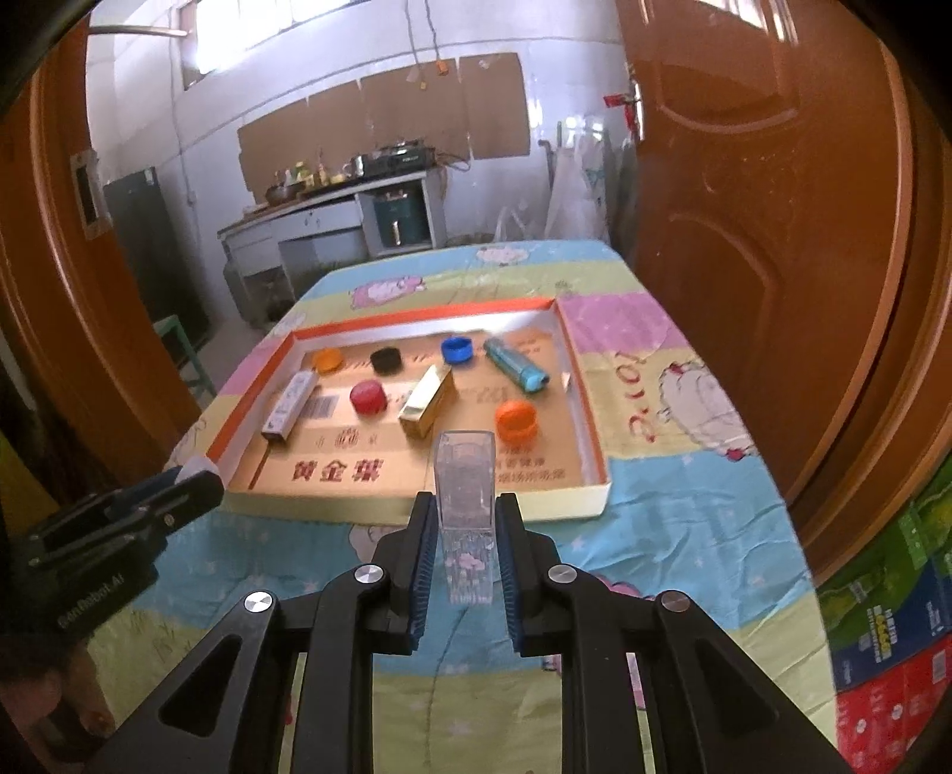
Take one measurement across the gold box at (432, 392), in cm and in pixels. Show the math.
Real span ~ 6.4 cm
Endpoints: (407, 435), (448, 366)
Span in the image = sqrt((448 - 407)**2 + (435 - 366)**2) = 80 px
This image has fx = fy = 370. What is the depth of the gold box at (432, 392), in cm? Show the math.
Distance from the camera = focal length * real span / span in the image = 370 * 6.4 / 80 = 29.6 cm
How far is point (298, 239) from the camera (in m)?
1.689
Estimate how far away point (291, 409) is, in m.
0.297
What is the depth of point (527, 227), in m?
1.305
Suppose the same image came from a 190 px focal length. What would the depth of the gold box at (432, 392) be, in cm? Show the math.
Distance from the camera = focal length * real span / span in the image = 190 * 6.4 / 80 = 15.2 cm
